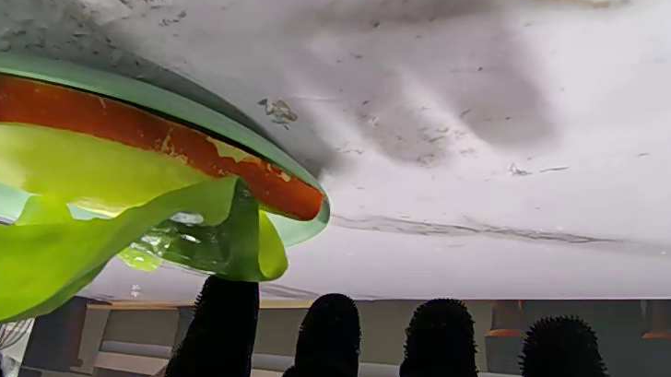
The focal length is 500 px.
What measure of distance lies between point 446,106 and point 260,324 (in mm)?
548

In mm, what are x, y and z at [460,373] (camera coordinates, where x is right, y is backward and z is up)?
(29, -122, -44)

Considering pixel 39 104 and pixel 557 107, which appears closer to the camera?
pixel 39 104

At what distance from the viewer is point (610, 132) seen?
152 millimetres

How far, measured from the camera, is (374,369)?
20.25 inches

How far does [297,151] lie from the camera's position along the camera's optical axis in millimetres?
186

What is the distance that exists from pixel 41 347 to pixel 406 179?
3.221 feet

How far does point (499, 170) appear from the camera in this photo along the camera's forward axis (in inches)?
7.28

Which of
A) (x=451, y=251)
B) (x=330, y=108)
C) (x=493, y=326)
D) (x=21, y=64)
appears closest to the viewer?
(x=21, y=64)

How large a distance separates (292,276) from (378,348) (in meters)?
0.141

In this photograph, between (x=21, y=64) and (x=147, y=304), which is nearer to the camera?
(x=21, y=64)

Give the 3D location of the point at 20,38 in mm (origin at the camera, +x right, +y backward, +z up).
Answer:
(-87, -132, 41)

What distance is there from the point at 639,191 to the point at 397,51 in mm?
119

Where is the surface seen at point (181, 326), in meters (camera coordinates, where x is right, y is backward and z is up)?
(-0.231, -0.728, -0.206)

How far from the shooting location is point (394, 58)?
0.419ft

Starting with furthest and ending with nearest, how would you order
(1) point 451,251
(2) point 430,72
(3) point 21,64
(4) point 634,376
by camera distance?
(4) point 634,376 → (1) point 451,251 → (2) point 430,72 → (3) point 21,64

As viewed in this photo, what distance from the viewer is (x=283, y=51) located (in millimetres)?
128

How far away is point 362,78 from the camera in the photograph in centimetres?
13.7

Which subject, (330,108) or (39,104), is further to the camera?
(330,108)

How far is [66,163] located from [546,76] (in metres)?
0.126

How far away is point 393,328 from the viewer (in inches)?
20.08

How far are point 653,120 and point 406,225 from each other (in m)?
0.135

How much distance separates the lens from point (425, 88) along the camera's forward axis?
0.458 ft
